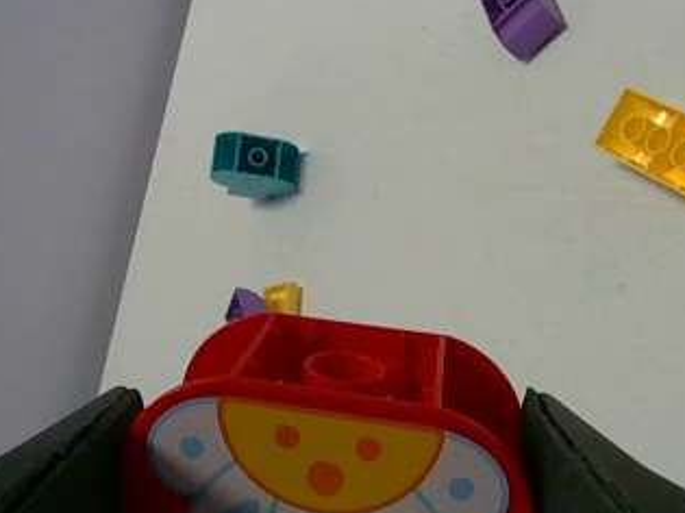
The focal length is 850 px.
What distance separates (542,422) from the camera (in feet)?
0.419

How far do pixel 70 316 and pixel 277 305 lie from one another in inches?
13.91

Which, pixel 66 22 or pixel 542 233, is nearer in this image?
pixel 542 233

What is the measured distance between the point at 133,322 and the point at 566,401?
52.1 cm

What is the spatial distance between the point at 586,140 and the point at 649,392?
13.8 centimetres

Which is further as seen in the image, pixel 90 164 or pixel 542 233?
pixel 90 164

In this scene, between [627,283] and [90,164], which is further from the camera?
[90,164]

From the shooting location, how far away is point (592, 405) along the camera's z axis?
0.398 meters

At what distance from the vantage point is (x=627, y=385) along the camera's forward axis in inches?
15.20

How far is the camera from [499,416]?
14.1 cm

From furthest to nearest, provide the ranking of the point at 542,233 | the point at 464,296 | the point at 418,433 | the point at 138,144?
the point at 138,144 > the point at 464,296 > the point at 542,233 > the point at 418,433

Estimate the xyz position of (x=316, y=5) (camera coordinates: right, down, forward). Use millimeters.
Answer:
(-20, -198, 692)

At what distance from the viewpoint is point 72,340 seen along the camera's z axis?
2.901 ft

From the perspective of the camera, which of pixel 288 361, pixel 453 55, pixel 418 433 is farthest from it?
pixel 453 55

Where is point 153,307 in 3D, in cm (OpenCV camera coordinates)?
(-17.6, 4.9, 80.1)

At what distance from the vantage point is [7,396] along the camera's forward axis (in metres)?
0.850

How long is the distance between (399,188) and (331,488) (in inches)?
17.32

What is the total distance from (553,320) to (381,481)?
0.325 meters

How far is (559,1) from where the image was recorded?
48.1cm

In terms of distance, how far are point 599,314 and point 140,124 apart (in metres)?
0.629

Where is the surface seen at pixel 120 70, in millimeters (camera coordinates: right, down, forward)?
(-228, -190, 899)

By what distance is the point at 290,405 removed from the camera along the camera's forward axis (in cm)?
12.1

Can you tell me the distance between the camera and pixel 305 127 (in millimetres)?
661
